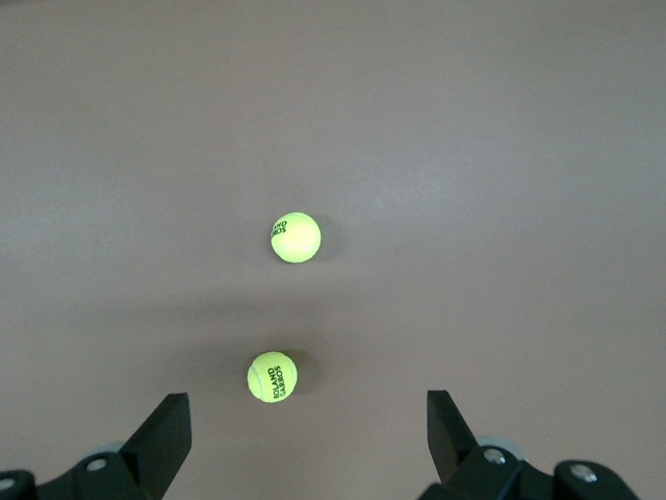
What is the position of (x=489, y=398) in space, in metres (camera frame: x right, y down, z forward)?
(0.226, 0.215, 0.587)

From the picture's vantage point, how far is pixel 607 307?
0.578 meters

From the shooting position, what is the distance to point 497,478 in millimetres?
96

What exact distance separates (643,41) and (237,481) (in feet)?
2.835

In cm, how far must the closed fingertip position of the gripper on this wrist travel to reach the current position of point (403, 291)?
43.4

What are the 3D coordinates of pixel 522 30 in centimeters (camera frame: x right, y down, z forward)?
(26.5, -31.2, 56.4)

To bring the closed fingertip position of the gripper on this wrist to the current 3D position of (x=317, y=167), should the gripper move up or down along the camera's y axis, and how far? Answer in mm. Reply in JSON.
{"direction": "up", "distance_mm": 181}

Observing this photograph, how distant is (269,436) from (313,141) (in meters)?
0.440

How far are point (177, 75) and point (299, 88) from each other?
178 millimetres

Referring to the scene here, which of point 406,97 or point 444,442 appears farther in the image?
point 406,97

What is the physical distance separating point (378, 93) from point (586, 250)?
375mm

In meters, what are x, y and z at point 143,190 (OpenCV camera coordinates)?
(-0.281, -0.090, 0.586)

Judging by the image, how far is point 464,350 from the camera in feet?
1.920

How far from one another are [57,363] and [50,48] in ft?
1.518

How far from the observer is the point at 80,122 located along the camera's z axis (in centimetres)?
58.4

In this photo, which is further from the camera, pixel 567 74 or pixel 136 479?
pixel 567 74

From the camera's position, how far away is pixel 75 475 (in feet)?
0.330

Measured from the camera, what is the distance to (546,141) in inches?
22.44

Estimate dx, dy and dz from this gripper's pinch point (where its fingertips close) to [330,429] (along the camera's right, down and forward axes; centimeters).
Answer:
(0.3, 20.4, 43.1)

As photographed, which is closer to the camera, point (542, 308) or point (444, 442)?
point (444, 442)

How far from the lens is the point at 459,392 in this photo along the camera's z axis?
0.588 metres

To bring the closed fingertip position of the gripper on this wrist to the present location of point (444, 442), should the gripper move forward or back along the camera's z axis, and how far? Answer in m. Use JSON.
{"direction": "back", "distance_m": 0.038}

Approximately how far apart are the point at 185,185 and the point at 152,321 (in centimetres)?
20.6

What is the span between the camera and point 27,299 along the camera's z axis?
0.595 meters

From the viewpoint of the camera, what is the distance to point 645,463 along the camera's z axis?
0.586 metres
